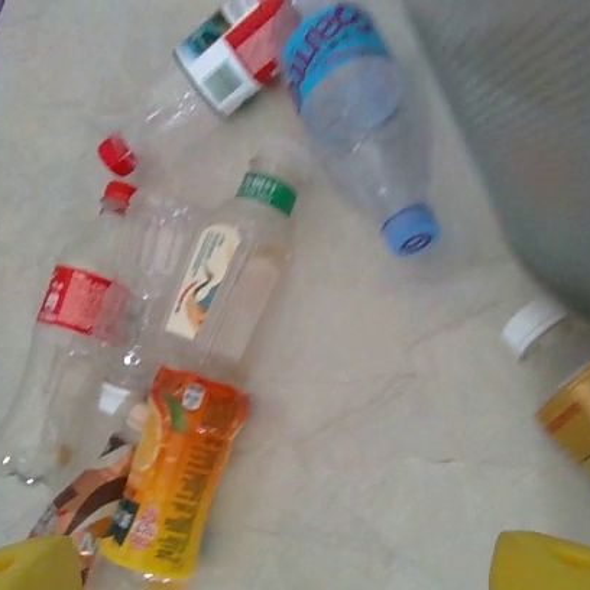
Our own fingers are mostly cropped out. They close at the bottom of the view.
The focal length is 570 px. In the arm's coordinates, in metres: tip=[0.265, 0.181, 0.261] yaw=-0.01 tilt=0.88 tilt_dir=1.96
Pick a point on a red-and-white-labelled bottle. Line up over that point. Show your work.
Red-and-white-labelled bottle: pixel (237, 51)
Spot straight below the gripper: (478, 547)
Offset right in the picture ≈ -0.118 m
Offset up in the picture ≈ 0.343 m
Picture right, in the arm's axes = (cos(yaw), sin(yaw)) = (cos(-0.01), sin(-0.01)) = (1.000, -0.010)
Picture up, in the arm's axes = (-sin(yaw), cos(yaw)) = (0.010, 1.000)
Move = offset right × picture right + offset up × picture up = -0.118 × (1.000, -0.010) + 0.343 × (0.010, 1.000) = (-0.115, 0.344) m
New position = tip + move = (0.265, 0.181) + (-0.115, 0.344) = (0.150, 0.525) m
Length of the move = √((-0.115)² + 0.344²) = 0.363 m
Lined up before moving (within 0.02 m)? 0.363 ≥ 0.02, so no
